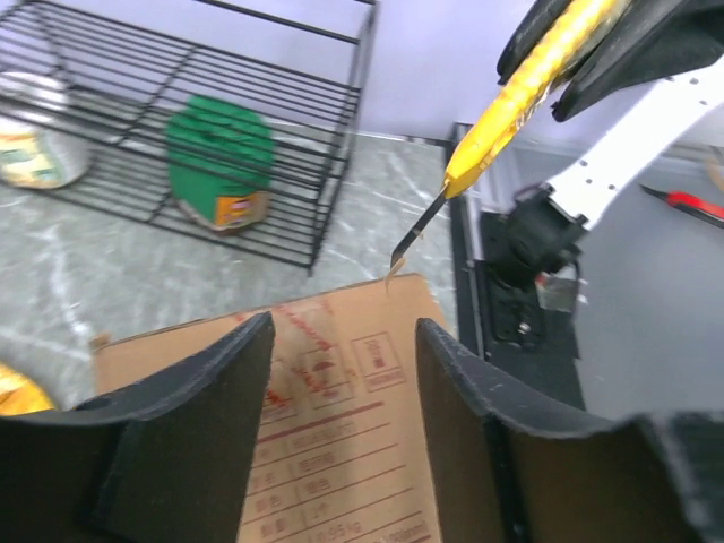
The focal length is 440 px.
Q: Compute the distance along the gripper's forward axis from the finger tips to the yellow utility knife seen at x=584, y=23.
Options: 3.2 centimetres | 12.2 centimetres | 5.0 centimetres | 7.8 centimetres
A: 3.2 centimetres
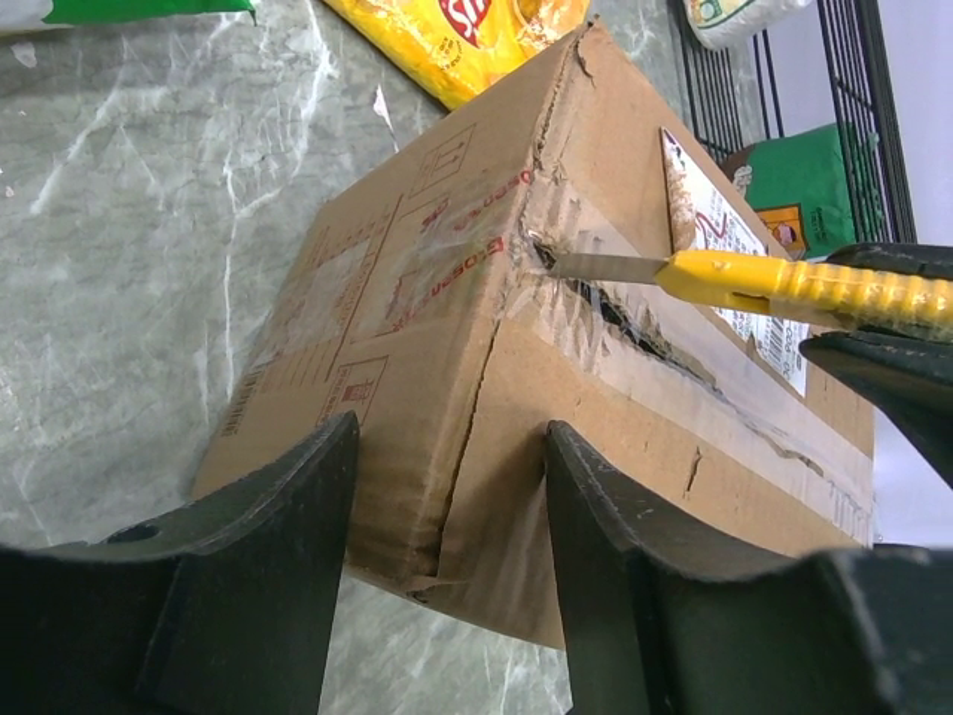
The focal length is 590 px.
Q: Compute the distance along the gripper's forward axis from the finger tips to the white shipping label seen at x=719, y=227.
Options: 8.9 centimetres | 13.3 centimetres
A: 8.9 centimetres
